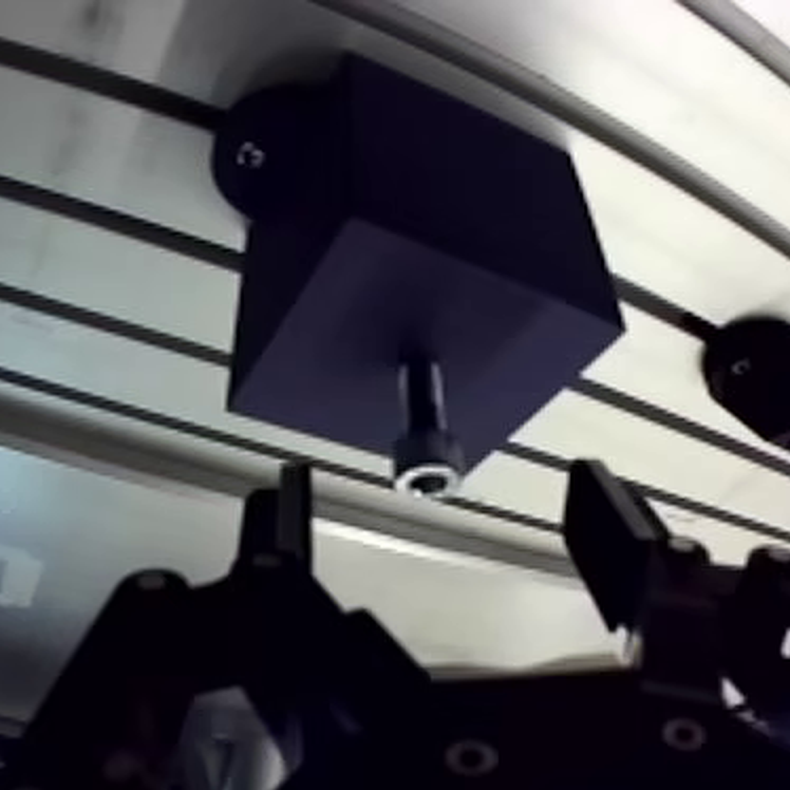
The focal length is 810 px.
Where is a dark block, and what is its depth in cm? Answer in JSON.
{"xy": [425, 250], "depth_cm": 16.6}
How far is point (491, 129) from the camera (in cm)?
20.8
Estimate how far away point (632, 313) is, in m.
0.275
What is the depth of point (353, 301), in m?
0.178
